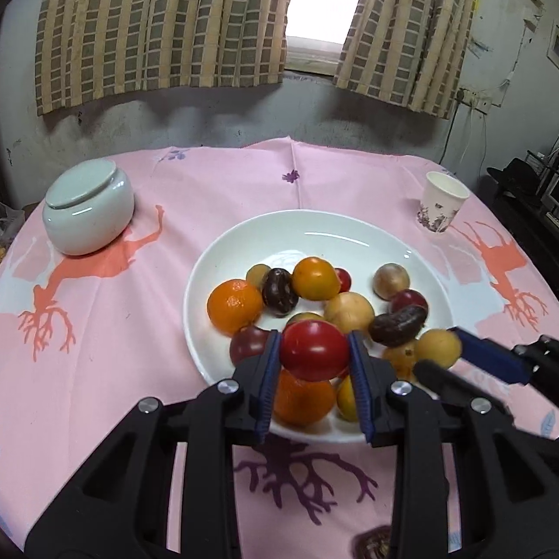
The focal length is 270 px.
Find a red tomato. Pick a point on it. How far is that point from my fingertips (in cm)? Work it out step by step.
Where the fingertips would meet: at (313, 338), depth ≈ 13.1 cm
Red tomato: at (314, 352), depth ≈ 10.6 cm
Forward = object depth - fingertip depth = 10.6 - 13.1 = -2.5 cm
Right of the fingertips ≈ 0.1 cm
Down from the fingertips ≈ 0.0 cm
Total distance = √(forward² + right² + down²) = √((-2.5)² + 0.1² + 0.0²) = 2.5 cm
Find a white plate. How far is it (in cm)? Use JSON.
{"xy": [278, 238], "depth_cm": 29.9}
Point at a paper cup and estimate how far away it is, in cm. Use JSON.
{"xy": [445, 195], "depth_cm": 33.1}
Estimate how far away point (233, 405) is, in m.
0.073
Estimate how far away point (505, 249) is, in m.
0.387
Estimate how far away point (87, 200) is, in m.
0.214
